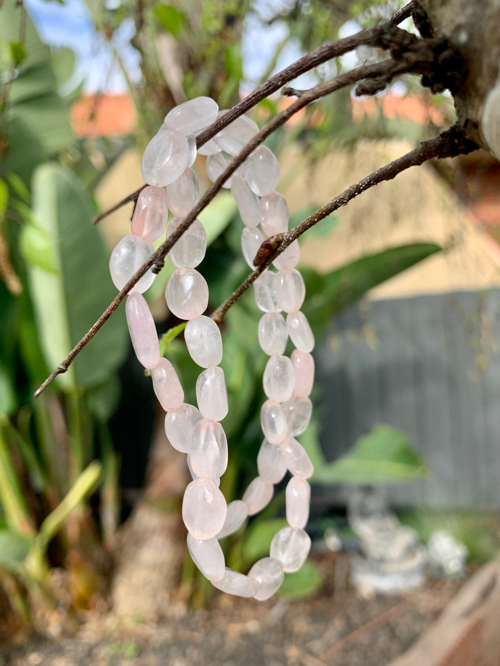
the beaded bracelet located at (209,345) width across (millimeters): 29
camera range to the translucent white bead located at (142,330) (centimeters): 12.4
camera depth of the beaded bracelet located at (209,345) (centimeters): 12.7
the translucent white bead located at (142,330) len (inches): 0.5
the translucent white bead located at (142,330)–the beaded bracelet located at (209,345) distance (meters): 0.011
